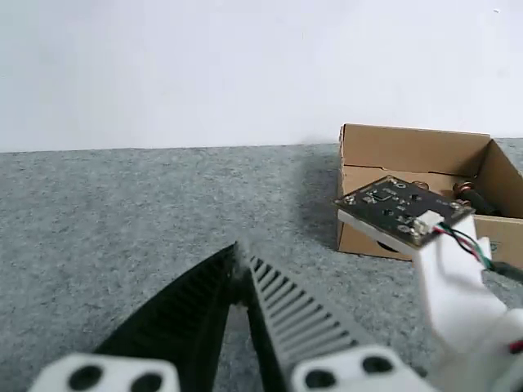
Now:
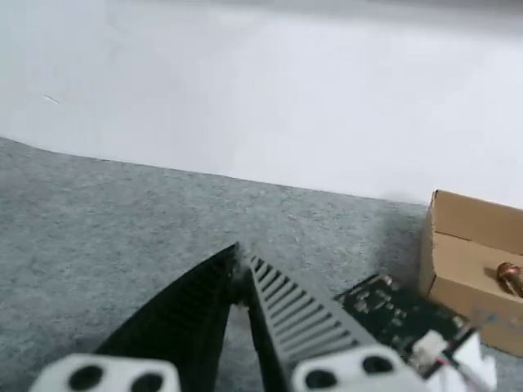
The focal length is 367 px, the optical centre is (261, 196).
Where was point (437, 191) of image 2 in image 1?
[345, 125]
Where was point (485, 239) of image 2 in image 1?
[396, 164]
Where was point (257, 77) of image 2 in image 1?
[141, 33]
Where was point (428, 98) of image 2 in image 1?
[323, 32]
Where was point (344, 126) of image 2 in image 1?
[246, 75]
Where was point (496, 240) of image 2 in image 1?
[405, 163]
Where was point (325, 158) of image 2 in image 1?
[234, 111]
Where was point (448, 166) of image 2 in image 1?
[354, 100]
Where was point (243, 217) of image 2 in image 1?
[157, 187]
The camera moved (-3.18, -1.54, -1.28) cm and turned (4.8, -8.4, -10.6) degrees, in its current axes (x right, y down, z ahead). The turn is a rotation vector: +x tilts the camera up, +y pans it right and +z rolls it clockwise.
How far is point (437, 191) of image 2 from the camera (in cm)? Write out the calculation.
In image 1: (345, 125)
Lens distortion: small
With the camera's turn undone = (345, 125) rotated by (-4.8, 8.4, 10.6) degrees = (412, 176)
Disparity in x = 412 − 437 = -25 px
Pixels from centre = 412 − 261 = 151 px
Depth = (focal length × move right − pixels from centre × move ahead) / disparity = (367 × (-3.18) − 151 × (-1.28)) / (-25) = (-1167.06 − (-193.28)) / (-25) = -973.78 / (-25) = 39.0 cm
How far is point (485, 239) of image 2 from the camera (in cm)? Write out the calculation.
In image 1: (396, 164)
Lens distortion: small
With the camera's turn undone = (396, 164) rotated by (-4.8, 8.4, 10.6) degrees = (462, 226)
Disparity in x = 462 − 485 = -23 px
Pixels from centre = 462 − 261 = 201 px
Depth = (focal length × move right − pixels from centre × move ahead) / disparity = (367 × (-3.18) − 201 × (-1.28)) / (-23) = (-1167.06 − (-257.28)) / (-23) = -909.78 / (-23) = 39.6 cm
